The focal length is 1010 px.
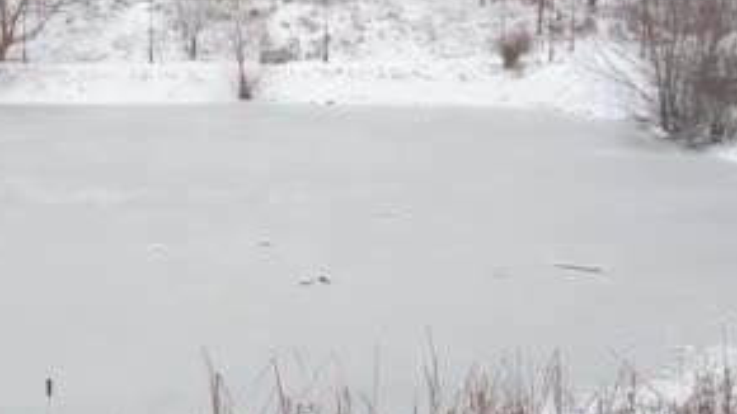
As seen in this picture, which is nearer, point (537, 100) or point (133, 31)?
point (537, 100)

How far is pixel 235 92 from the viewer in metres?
24.4

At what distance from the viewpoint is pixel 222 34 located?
2977 centimetres

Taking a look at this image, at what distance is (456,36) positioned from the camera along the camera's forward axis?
32768 millimetres

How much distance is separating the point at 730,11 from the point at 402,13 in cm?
1922

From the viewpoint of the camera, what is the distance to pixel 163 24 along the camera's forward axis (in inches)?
1205

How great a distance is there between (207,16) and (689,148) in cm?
1782

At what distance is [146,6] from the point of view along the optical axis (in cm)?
3193

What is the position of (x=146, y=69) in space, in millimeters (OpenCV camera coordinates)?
(-5695, -3513, 25324)

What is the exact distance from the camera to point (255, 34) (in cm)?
2970

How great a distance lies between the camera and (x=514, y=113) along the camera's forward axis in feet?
71.5

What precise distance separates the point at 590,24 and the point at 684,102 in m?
15.9

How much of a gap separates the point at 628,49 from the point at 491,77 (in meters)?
4.25

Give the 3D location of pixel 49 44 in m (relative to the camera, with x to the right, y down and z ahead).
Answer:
(-9.37, -4.78, 28.85)

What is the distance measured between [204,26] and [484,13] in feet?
33.9

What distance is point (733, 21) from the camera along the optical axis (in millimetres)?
16701

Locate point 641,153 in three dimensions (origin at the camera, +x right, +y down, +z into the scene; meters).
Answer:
(4.18, -0.83, 15.88)

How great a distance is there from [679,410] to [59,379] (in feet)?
10.7

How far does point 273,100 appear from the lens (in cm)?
2401
